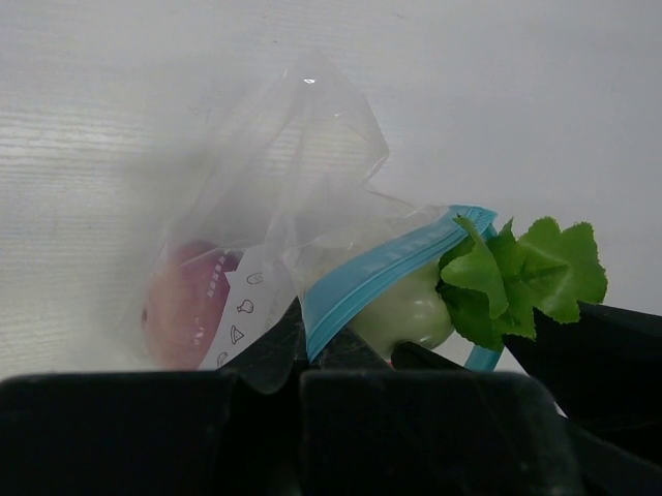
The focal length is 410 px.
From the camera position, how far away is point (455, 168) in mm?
324

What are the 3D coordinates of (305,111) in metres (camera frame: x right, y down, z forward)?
(-0.019, -0.095, 0.267)

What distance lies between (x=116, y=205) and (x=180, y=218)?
3.6cm

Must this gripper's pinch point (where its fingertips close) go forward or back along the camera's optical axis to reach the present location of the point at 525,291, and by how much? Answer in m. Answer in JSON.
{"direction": "back", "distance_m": 0.022}

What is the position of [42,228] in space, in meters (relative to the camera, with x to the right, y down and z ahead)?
(-0.162, -0.014, 0.223)

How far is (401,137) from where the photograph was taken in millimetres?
300

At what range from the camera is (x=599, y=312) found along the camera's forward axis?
144 mm

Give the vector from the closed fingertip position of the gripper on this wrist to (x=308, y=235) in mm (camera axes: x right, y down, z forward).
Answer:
(-11, -29, 128)

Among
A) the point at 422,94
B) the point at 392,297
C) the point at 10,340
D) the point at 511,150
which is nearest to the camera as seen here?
the point at 392,297

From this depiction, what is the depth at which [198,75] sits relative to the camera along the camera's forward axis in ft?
0.782

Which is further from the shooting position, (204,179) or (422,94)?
(422,94)

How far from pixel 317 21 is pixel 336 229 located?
0.449ft

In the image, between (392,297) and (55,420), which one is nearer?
(55,420)

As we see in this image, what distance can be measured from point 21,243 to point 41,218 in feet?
0.057

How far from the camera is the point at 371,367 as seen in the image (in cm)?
7.9

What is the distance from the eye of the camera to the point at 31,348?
0.232 m

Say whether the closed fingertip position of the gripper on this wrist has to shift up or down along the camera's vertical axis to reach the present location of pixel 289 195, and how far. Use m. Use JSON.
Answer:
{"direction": "up", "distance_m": 0.055}

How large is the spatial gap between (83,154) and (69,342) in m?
0.111

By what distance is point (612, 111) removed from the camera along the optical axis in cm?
38.2

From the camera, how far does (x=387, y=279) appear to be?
12.1cm

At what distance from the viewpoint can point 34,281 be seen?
0.741 ft

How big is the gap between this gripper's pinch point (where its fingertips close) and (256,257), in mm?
124

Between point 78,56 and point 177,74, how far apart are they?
0.163 ft

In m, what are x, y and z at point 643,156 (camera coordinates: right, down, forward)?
(0.319, -0.100, 0.412)

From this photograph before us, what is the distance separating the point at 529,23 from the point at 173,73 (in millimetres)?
281

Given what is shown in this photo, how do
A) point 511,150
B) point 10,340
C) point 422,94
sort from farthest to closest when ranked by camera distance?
1. point 511,150
2. point 422,94
3. point 10,340

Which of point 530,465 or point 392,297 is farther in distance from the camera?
point 392,297
